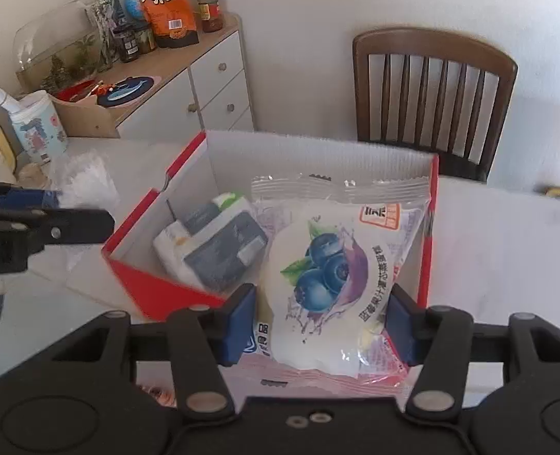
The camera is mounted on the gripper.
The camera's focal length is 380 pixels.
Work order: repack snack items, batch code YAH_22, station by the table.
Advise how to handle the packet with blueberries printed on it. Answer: grip gently to avoid crushing it
What distance is the orange snack bag at (165, 3) from the camera at? Roughly is fine. Answer: 35 inches
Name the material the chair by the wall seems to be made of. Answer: wood
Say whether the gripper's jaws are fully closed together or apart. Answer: apart, around a packet
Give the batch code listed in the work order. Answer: YAH_22
